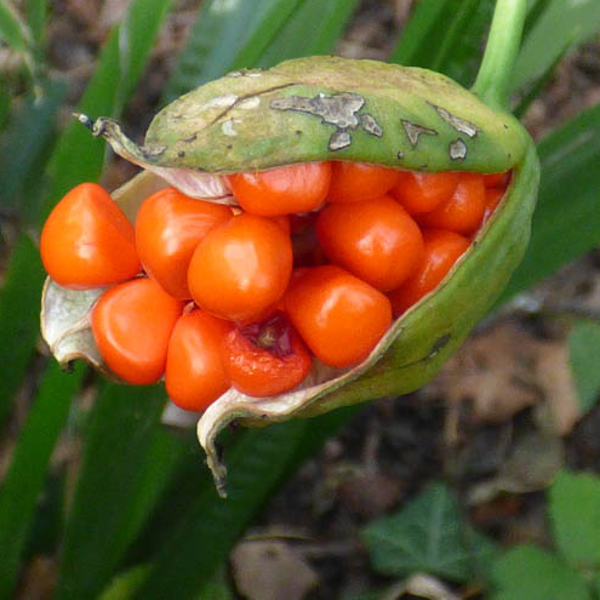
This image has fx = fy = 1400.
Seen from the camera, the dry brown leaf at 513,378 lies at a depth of 12.7 inches.
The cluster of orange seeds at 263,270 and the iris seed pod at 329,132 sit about 0.6 inches from each other.
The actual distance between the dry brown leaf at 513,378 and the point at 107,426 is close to 5.9 inches.
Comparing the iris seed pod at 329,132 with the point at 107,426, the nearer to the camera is the iris seed pod at 329,132.
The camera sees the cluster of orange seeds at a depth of 5.6 inches.
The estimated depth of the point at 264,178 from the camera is 5.6 inches.
